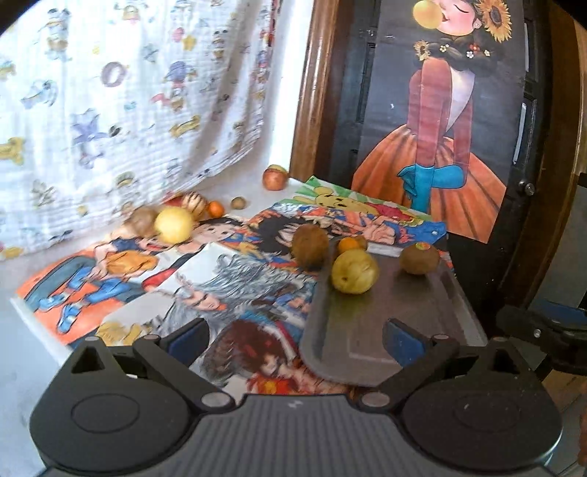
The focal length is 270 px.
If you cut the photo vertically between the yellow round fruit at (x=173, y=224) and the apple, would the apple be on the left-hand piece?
no
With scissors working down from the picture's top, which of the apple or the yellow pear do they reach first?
the apple
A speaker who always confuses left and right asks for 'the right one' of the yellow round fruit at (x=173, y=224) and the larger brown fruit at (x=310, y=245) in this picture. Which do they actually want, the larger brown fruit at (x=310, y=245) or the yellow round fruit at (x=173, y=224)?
the yellow round fruit
